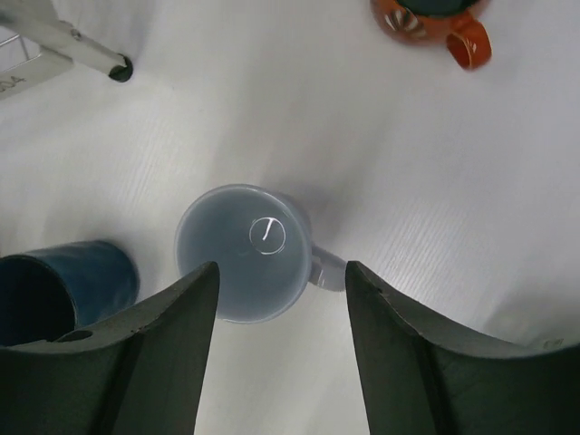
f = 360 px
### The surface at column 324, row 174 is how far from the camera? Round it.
Somewhere near 29 cm.

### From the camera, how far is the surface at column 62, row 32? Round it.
I'd say 23 cm.

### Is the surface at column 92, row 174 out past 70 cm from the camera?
no

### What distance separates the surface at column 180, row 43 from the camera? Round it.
Looks like 30 cm.

